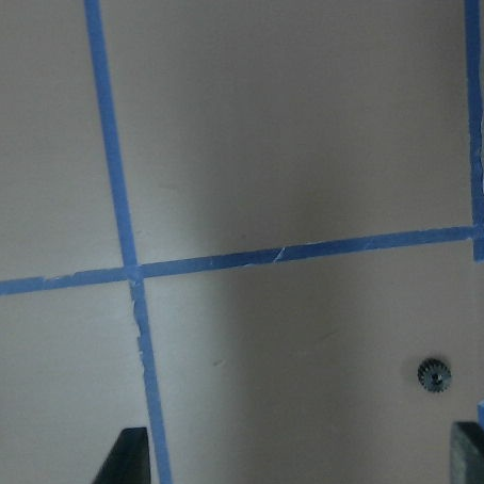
### Give me the side offset to the small black bearing gear, measured from the fingertips. In mm, please.
113 right

### How far forward is the small black bearing gear, measured from the fingertips along where the gripper points, in mm? Digits only.
194

